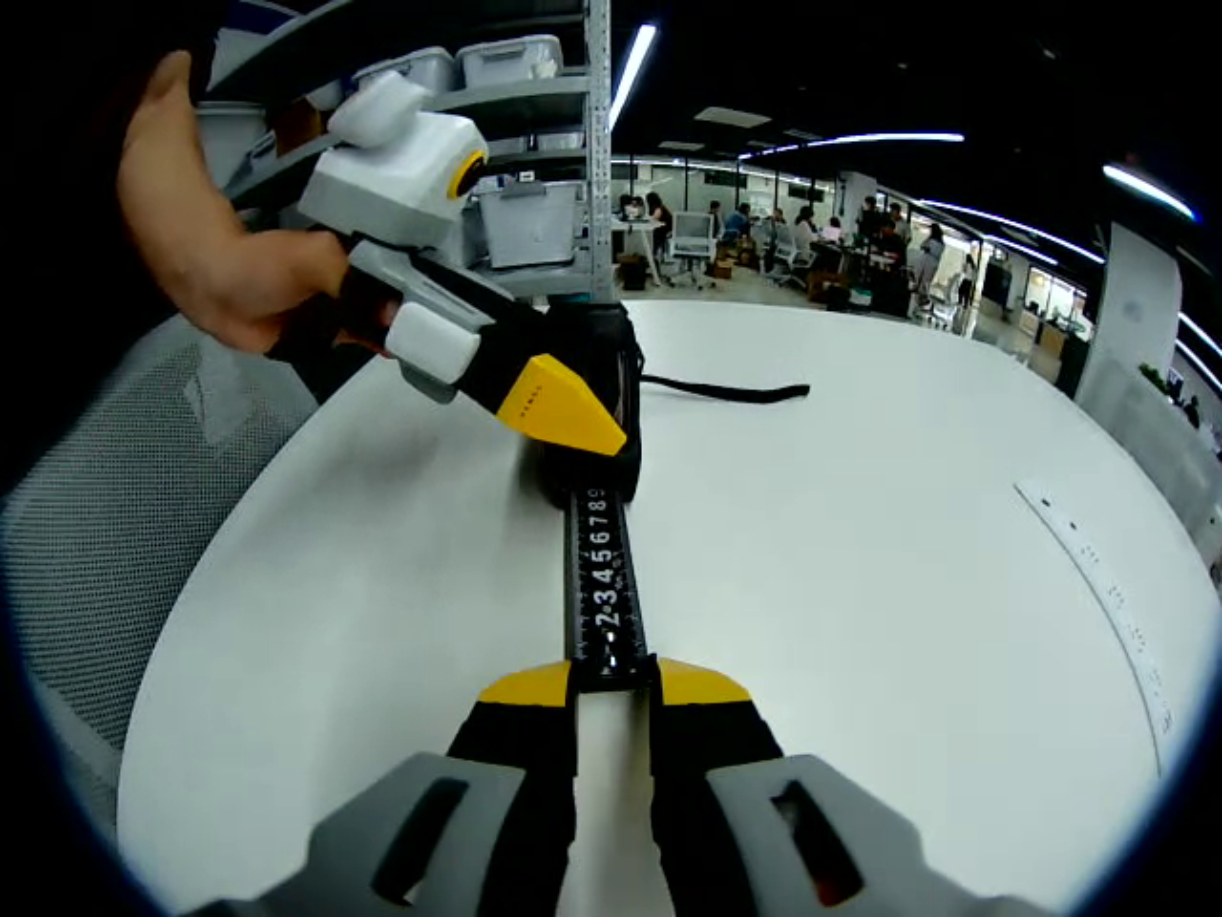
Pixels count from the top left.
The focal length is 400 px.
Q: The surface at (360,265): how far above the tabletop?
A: 5 in
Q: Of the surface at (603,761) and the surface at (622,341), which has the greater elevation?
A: The surface at (622,341)
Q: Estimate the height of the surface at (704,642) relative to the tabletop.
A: 0 in
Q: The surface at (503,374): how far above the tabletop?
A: 3 in
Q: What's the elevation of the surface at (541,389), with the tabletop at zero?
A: 3 in
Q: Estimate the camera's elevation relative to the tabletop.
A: 5 in
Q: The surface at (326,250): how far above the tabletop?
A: 5 in
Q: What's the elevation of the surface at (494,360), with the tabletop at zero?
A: 3 in
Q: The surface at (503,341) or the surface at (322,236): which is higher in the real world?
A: The surface at (322,236)
